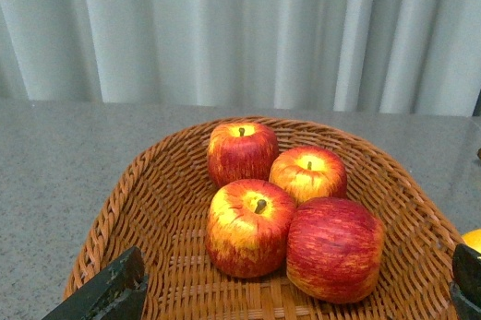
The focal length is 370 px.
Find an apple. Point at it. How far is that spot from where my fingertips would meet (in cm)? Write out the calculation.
Where the fingertips would meet: at (295, 239), depth ≈ 10.2 cm
Apple: at (335, 239), depth ≈ 22.5 cm
Ahead = object depth − fingertip depth = 22.5 − 10.2 = 12.3 cm
Right of the fingertips ≈ 3.7 cm
Down from the fingertips ≈ 2.2 cm
Straight-line distance = √(ahead² + right² + down²) = √(12.3² + 3.7² + 2.2²) = 13.0 cm
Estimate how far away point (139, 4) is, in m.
0.58
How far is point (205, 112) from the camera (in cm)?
61.2
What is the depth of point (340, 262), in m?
0.23
